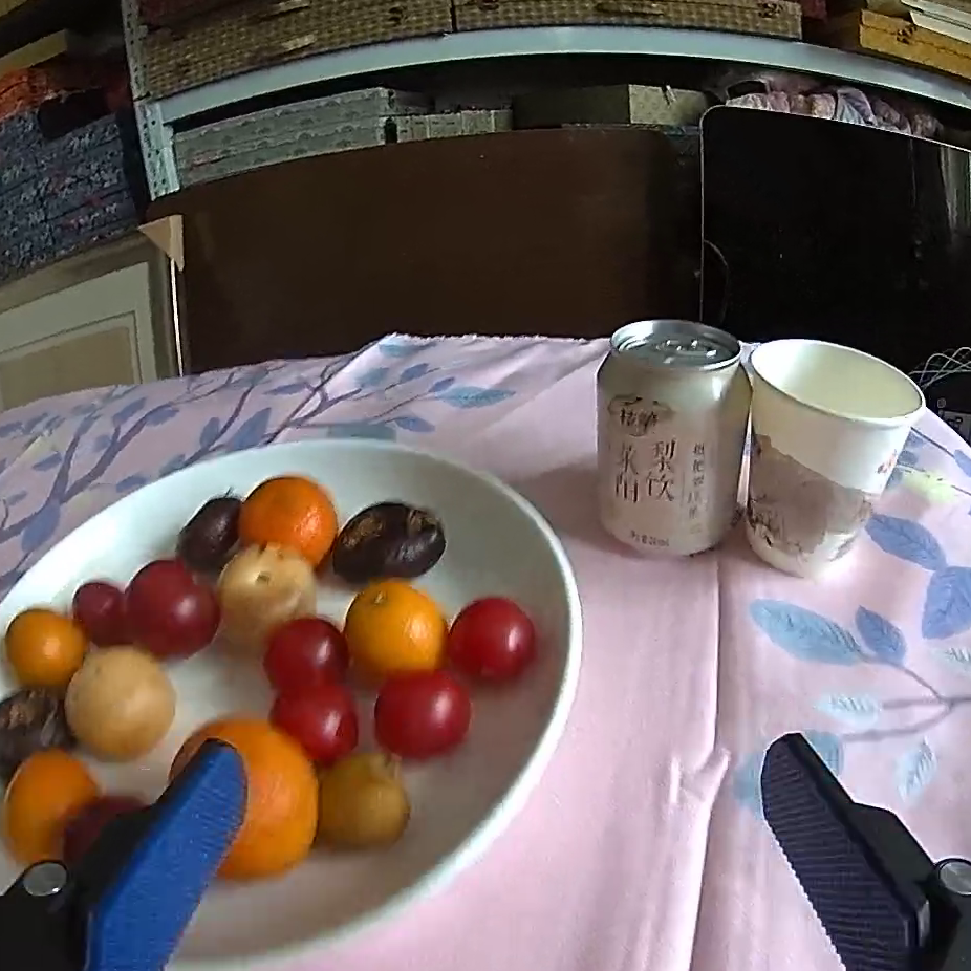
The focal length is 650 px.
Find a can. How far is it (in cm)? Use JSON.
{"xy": [673, 393], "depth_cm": 23.2}
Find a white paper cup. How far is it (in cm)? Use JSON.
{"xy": [819, 493], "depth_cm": 22.9}
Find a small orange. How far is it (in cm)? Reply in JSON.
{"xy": [50, 786], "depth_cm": 15.7}
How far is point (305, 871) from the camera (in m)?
0.170
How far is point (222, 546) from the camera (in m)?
0.266
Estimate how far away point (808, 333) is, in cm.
85.4
